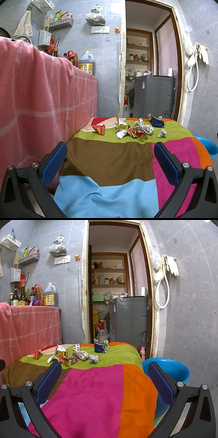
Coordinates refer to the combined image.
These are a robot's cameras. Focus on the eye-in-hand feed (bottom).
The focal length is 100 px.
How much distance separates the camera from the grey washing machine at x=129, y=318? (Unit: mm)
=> 1347 millimeters
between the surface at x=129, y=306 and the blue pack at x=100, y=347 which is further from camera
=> The surface at x=129, y=306
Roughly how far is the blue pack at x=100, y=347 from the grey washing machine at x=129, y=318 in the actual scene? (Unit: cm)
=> 98.2 centimeters
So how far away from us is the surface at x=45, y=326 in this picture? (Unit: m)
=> 0.568 meters
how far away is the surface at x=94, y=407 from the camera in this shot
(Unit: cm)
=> 16.3 centimeters
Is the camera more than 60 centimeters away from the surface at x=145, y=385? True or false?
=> False
